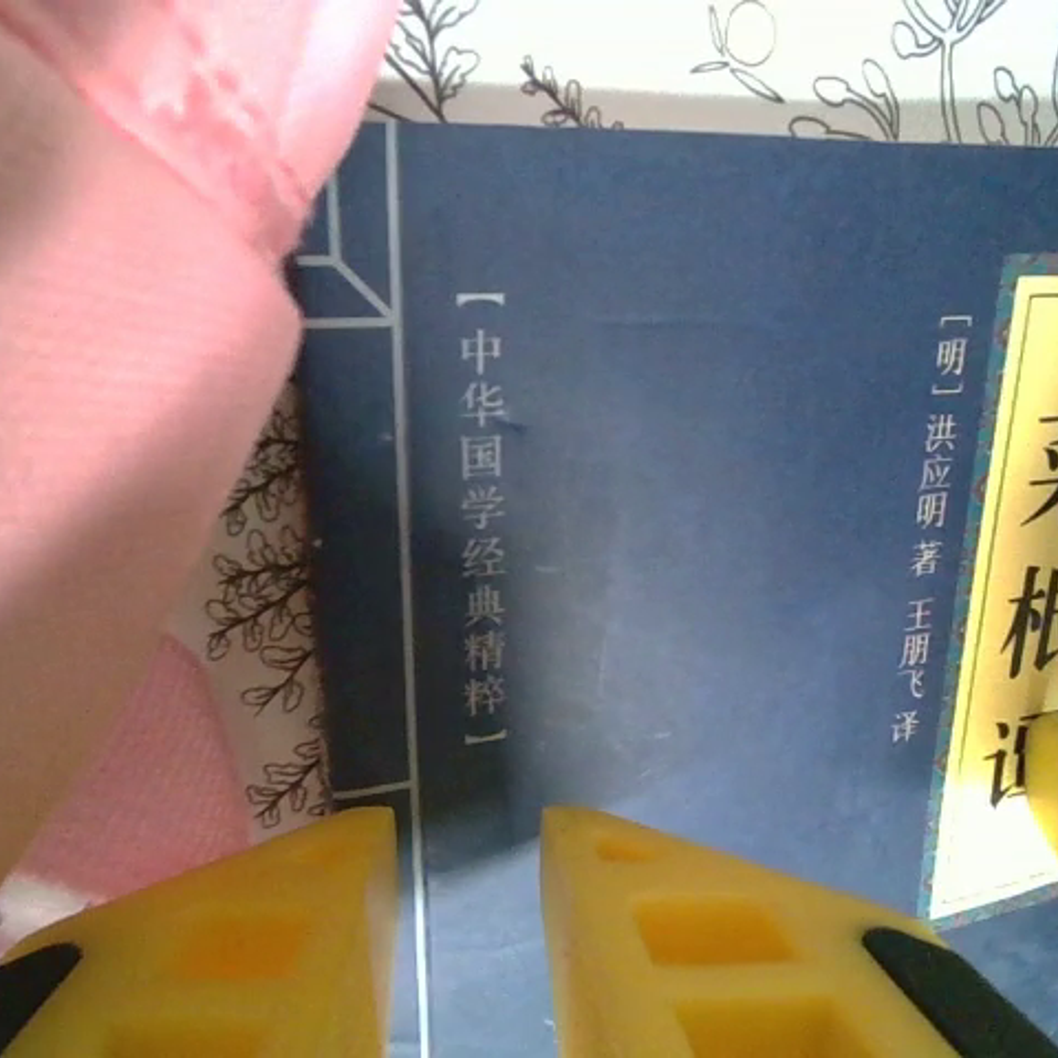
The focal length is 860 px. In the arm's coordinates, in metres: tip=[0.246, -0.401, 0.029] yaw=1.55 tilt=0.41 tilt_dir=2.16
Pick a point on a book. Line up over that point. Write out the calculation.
Book: at (728, 461)
Going straight down, the gripper lands at: (443, 800)
Gap right in the image ~ 0.034 m
Gap up in the image ~ 0.039 m
Image right, in the arm's axes = (cos(yaw), sin(yaw)) = (cos(1.55), sin(1.55)) = (0.021, 1.000)
Image up, in the arm's axes = (-sin(yaw), cos(yaw)) = (-1.000, 0.021)
Move = gap right * image right + gap up * image up = 0.034 * (0.021, 1.000) + 0.039 * (-1.000, 0.021) = (-0.038, 0.035) m
Goal = tip + move = (0.246, -0.401) + (-0.038, 0.035) = (0.208, -0.366) m
Distance to move = sqrt((-0.038)**2 + 0.035**2) = 0.052 m
Already lined up (within 0.02 m)? 0.052 >= 0.02, so no
